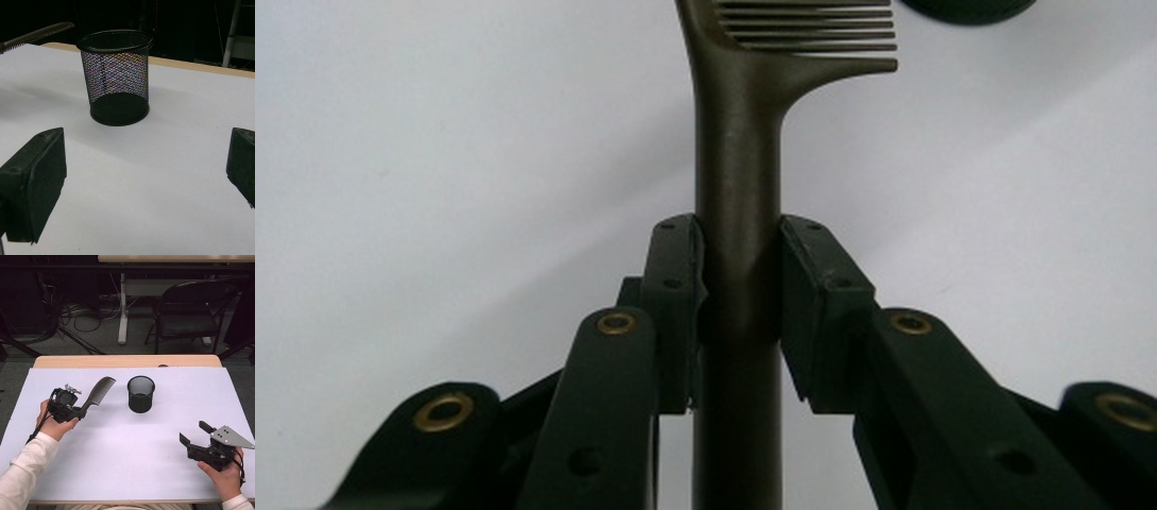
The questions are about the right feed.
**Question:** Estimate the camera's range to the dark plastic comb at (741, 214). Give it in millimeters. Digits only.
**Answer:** 85

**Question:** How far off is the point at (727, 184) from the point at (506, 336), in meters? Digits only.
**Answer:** 0.12

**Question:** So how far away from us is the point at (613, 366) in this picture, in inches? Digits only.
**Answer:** 2

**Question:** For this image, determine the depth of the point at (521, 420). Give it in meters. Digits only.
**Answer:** 0.06

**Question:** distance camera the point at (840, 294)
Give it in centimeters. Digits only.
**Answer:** 7

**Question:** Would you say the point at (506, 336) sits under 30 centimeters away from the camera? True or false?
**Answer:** true

